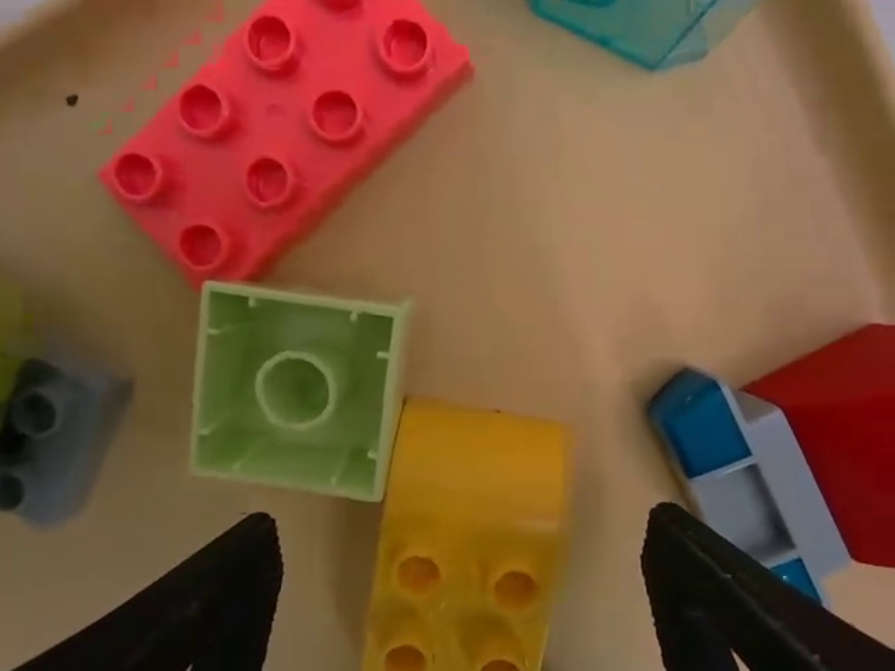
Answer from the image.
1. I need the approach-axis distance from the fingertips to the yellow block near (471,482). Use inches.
0.2 in
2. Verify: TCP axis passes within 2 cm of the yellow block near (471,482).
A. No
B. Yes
B
